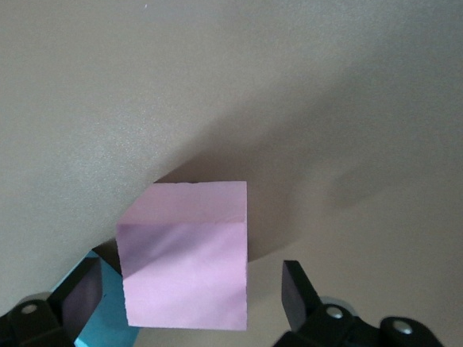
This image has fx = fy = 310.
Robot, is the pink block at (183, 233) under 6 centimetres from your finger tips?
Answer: yes
